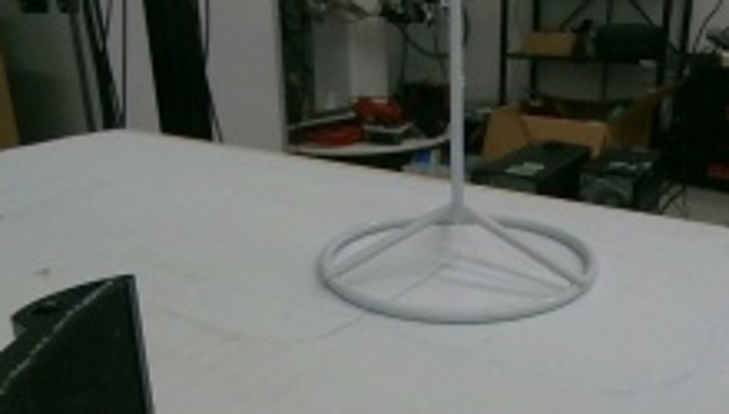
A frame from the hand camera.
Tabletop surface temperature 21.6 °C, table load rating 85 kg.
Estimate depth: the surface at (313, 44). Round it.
Close to 3.5 metres.
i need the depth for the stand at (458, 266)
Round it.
Depth: 0.4 metres.
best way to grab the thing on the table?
Grip the upright pole.
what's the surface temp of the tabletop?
The tabletop surface is at 21.6 °C.
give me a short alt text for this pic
Ring-based stand on a workshop table
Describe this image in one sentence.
A pale table in a cluttered workshop holds a thin upright pole on a ring-shaped base, with a dark gripper part at the lower left and shelves and boxes behind.
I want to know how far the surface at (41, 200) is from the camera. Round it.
0.5 metres or so.
